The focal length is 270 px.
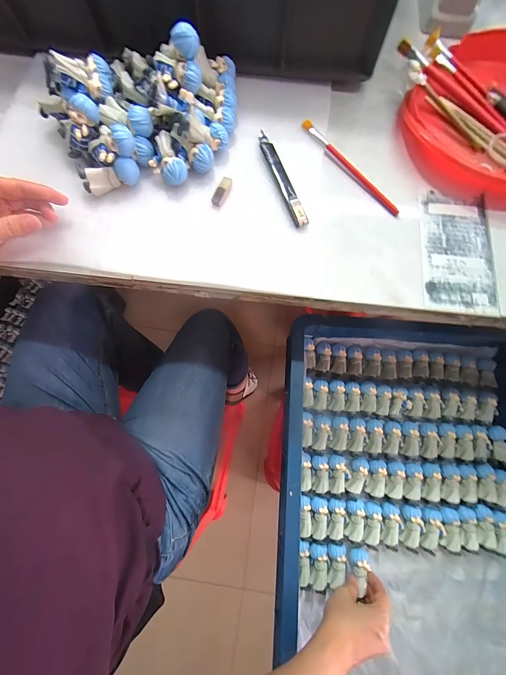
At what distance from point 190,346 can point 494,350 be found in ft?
1.76

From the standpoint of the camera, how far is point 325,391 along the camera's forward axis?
1.568 feet

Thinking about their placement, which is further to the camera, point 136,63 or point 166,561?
point 166,561

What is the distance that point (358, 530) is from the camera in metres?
0.42

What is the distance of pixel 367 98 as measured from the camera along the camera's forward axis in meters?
0.37

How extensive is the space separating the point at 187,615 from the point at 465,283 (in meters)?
1.11

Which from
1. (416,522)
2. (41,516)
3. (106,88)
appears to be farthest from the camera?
(416,522)

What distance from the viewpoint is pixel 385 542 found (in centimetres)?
41.7

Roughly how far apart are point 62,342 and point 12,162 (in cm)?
26.7

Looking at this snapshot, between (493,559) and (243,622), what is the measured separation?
736 mm

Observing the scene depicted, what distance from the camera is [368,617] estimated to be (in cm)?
33.2

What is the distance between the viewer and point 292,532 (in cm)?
37.4

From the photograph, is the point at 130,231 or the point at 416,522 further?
the point at 416,522

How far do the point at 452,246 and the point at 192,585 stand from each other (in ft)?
3.75

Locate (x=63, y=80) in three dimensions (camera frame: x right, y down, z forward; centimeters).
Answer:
(-19.9, -27.0, 28.3)

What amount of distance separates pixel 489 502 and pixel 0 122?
882 mm

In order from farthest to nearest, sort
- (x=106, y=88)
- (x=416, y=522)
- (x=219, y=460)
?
(x=219, y=460) → (x=416, y=522) → (x=106, y=88)

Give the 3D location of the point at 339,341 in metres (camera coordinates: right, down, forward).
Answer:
(0.160, 0.007, 0.497)

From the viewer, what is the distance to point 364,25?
32.4cm

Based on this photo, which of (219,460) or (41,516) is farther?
(219,460)

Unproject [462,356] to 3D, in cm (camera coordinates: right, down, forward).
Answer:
(39.3, 3.6, 50.5)

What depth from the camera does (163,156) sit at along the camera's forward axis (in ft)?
0.97

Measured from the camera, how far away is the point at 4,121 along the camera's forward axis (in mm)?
339
